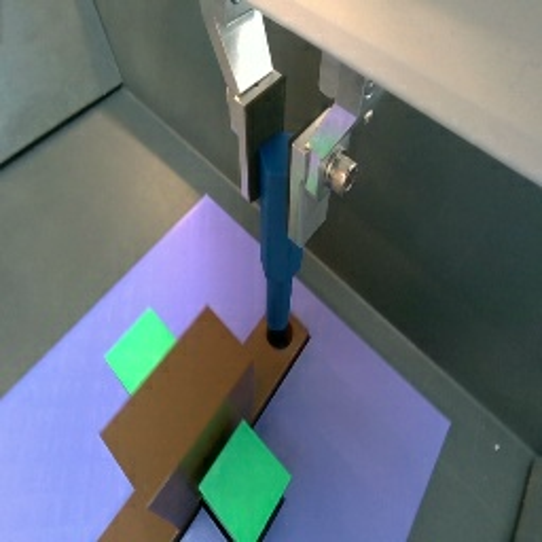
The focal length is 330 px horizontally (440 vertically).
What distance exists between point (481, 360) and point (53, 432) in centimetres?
31.5

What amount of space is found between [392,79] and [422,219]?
0.22 meters

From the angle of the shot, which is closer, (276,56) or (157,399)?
(157,399)

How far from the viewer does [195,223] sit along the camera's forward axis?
0.28 meters

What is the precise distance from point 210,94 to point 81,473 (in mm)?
279

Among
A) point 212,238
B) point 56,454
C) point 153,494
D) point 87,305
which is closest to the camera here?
point 153,494

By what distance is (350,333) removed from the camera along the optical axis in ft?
0.80

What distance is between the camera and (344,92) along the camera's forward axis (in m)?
0.10

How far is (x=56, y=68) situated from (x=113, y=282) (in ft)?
0.78

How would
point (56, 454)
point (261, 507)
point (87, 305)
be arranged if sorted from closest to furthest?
point (261, 507)
point (56, 454)
point (87, 305)

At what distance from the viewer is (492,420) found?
275mm

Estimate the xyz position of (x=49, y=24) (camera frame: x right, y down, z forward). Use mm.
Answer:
(-259, -223, 394)

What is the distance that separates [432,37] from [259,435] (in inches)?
7.41

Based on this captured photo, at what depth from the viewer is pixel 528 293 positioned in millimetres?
231

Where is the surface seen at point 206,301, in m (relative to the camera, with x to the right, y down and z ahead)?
(-0.044, 0.017, 0.248)

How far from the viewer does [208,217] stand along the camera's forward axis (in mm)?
283

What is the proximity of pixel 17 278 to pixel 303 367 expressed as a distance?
27.8cm

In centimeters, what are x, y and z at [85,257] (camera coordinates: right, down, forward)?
(-17.7, -1.0, 32.5)

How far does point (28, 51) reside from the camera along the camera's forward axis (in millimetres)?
382

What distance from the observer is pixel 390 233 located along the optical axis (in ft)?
0.92

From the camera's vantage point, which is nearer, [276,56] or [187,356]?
[187,356]

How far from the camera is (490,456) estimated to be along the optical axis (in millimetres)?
262

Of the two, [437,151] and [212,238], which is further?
[212,238]
